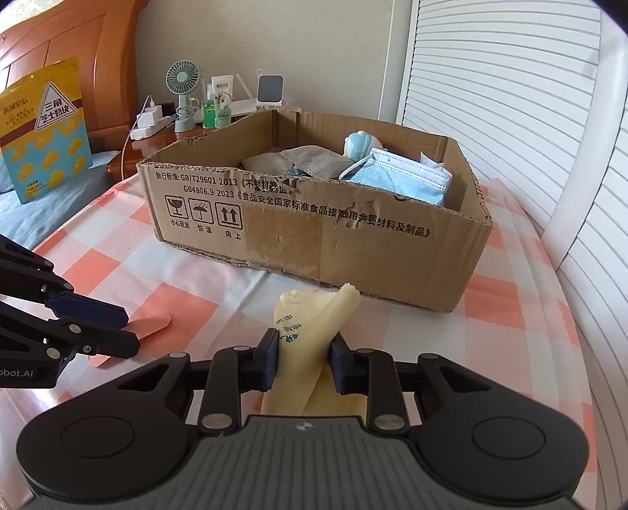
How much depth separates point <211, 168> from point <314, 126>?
About 7.7 in.
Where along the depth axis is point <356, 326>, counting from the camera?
Its depth is about 7.2 in.
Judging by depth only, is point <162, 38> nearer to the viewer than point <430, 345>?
No.
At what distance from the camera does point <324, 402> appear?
It's 5.0 in away.
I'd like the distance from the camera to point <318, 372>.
Roughly 5.0 in from the viewpoint.
